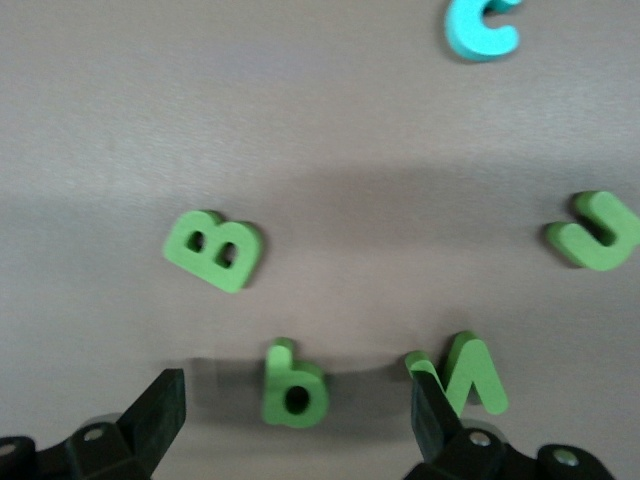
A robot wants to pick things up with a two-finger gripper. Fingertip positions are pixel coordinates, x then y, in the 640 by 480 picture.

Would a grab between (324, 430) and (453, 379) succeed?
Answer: No

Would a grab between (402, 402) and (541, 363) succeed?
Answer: Yes

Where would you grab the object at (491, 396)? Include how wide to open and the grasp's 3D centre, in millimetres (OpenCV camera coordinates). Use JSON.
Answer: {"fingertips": [[470, 439], [479, 291]], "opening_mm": 61, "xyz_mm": [58, 47, 148]}

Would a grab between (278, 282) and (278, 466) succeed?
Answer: Yes

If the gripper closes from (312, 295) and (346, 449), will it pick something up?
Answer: No

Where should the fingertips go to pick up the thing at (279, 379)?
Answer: [[239, 373], [355, 387]]

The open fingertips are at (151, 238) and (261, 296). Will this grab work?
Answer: Yes

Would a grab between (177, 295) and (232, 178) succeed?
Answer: Yes

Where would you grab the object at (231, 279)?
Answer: [[191, 299], [245, 187]]

